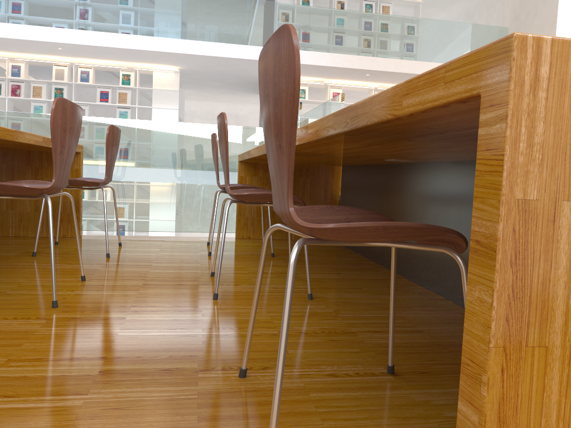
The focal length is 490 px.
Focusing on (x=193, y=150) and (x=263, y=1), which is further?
(x=263, y=1)

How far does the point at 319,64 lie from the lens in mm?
8237

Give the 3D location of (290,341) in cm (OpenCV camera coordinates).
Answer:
(1, 36, 140)

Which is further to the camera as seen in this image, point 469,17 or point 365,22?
point 469,17

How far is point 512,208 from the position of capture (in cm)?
46

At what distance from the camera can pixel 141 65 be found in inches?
350

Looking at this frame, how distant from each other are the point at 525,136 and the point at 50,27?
8441 millimetres

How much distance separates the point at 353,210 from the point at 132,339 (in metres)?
0.71

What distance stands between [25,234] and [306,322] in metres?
2.36

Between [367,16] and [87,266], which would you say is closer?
[87,266]

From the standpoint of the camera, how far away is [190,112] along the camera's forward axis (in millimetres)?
13133

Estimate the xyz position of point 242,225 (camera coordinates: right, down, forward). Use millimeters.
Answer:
(-308, 83, 3574)

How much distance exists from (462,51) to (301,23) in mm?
2937

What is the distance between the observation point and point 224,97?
12241 millimetres

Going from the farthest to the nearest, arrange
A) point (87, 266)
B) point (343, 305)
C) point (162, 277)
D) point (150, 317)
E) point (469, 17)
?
point (469, 17)
point (87, 266)
point (162, 277)
point (343, 305)
point (150, 317)

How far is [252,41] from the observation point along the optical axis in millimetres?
8128

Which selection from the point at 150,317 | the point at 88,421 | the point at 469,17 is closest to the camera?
the point at 88,421

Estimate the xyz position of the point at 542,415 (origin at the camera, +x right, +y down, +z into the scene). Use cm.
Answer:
(25, 20, 49)

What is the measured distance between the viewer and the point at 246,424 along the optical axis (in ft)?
3.02

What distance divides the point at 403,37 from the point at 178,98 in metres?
4.15

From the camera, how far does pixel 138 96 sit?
901 centimetres

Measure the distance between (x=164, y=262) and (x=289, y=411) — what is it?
1.65 meters

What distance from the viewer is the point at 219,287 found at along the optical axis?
202 centimetres
